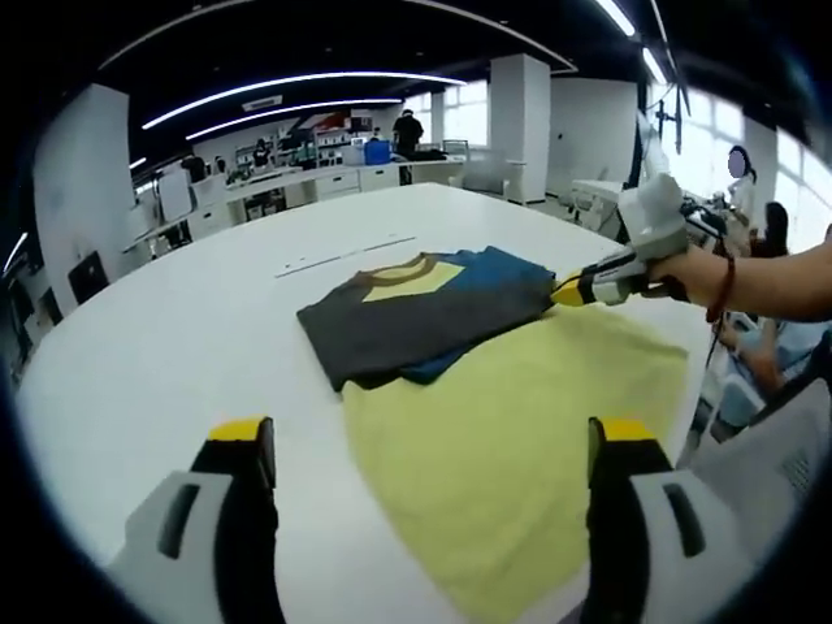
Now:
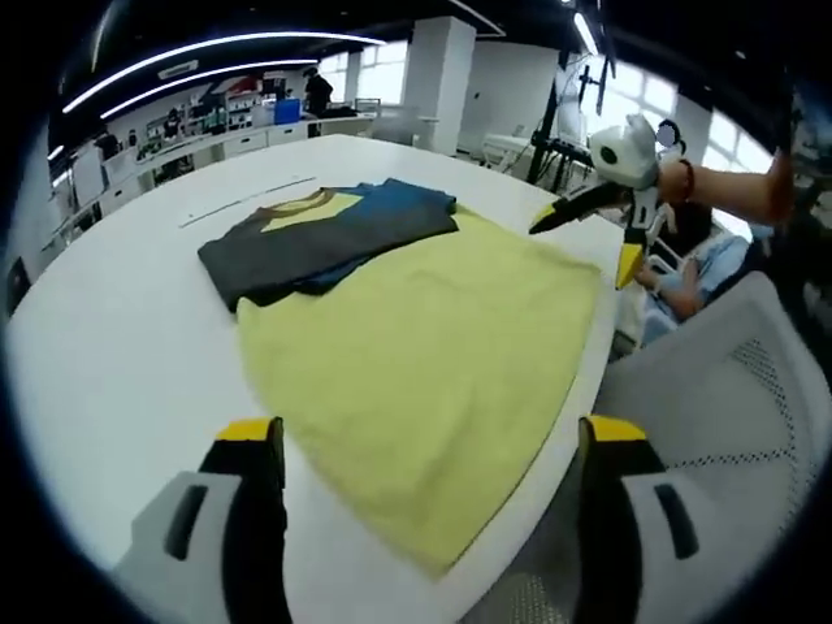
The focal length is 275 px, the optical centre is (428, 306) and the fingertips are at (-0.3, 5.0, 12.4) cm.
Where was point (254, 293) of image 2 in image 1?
[360, 376]
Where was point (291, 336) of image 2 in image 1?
[397, 426]
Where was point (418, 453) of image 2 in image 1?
[500, 539]
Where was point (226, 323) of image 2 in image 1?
[330, 400]
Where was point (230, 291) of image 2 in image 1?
[335, 370]
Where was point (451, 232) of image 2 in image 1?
[553, 315]
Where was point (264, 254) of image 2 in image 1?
[368, 330]
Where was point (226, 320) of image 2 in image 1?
[330, 397]
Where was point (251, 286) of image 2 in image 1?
[357, 370]
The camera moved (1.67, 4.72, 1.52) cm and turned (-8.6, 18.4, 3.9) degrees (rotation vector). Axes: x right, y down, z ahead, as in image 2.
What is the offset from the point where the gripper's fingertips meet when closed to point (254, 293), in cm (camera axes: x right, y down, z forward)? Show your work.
In image 1: (360, 376)
Lens distortion: too large to triangulate
Estimated depth ≈ 20.4 cm
Right of the camera ≈ -15.2 cm
Down from the camera ≈ -1.1 cm
Offset = (right, down, depth) - fingertips = (-15.2, -1.1, 20.4) - (-0.3, 5.0, 12.4) = (-14.9, -6.1, 8.0) cm
Between the fingers? no
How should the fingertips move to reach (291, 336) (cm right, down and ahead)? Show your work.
In image 1: (397, 426)
Lens distortion: too large to triangulate
Estimated depth ≈ 18.8 cm
Right of the camera ≈ -10.3 cm
Down from the camera ≈ 2.2 cm
Offset = (right, down, depth) - fingertips = (-10.3, 2.2, 18.8) - (-0.3, 5.0, 12.4) = (-10.0, -2.8, 6.4) cm
Between the fingers? no
